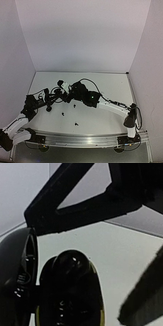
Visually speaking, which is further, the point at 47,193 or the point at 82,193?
the point at 82,193

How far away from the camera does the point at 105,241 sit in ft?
2.492

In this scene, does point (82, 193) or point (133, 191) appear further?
point (82, 193)

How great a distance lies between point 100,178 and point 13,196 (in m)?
0.305

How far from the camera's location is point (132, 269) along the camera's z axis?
0.633m

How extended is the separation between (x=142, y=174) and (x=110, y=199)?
26mm

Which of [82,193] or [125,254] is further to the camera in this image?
[82,193]

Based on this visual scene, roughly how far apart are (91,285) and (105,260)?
0.580 m

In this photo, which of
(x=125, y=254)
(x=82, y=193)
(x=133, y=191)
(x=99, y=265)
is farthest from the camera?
(x=82, y=193)

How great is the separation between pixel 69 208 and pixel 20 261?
0.171 ft

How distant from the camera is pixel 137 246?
734mm

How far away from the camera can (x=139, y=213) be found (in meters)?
0.833

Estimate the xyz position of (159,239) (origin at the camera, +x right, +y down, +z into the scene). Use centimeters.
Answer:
(25.9, -1.3, 77.6)

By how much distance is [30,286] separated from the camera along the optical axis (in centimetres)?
8.8

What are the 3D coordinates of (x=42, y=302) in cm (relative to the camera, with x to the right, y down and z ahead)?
(-1.4, 2.2, 8.8)

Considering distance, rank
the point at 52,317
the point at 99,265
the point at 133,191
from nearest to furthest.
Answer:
the point at 52,317, the point at 133,191, the point at 99,265

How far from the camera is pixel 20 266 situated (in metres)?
0.085

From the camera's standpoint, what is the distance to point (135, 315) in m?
0.066

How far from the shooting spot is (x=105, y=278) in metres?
0.601

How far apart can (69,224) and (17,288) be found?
57 millimetres

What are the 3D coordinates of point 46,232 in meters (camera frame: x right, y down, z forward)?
(-0.018, -0.006, 0.123)

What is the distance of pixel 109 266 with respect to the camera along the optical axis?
2.116ft

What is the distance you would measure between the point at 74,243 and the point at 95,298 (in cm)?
65.4
